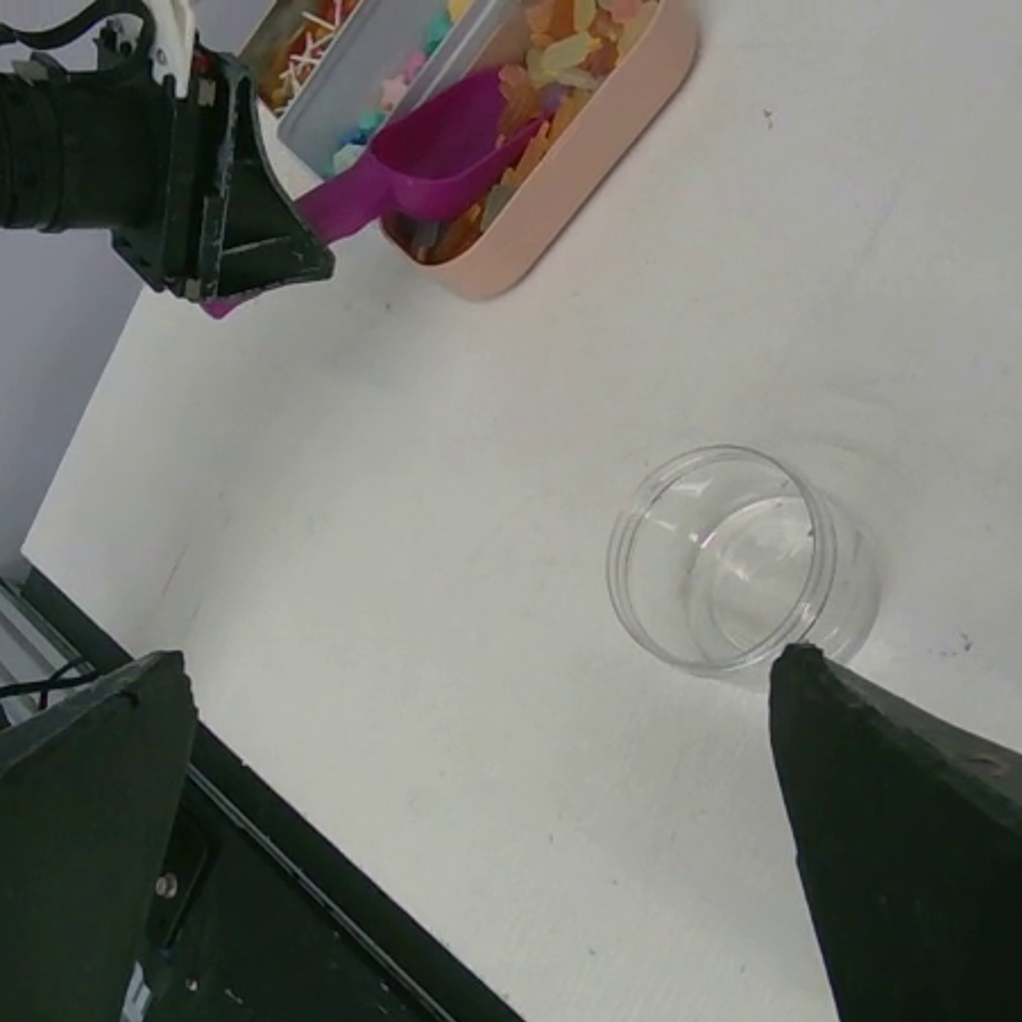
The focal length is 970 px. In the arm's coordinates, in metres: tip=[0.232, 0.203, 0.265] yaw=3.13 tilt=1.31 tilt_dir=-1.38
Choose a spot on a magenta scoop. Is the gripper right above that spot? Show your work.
Magenta scoop: at (433, 159)
Where the gripper would land: (890, 792)
Error right in the picture ≈ -0.173 m
Error up in the picture ≈ 0.336 m
Picture right, in the arm's axes = (cos(yaw), sin(yaw)) = (cos(3.13), sin(3.13)) = (-1.000, 0.012)
Picture up, in the arm's axes = (-sin(yaw), cos(yaw)) = (-0.012, -1.000)
Move = error right × picture right + error up × picture up = -0.173 × (-1.000, 0.012) + 0.336 × (-0.012, -1.000) = (0.169, -0.338) m
New position = tip + move = (0.232, 0.203) + (0.169, -0.338) = (0.401, -0.135) m
Distance to move = √(0.169² + (-0.338)²) = 0.378 m
Lined up (within 0.02 m)? 0.378 ≥ 0.02, so no
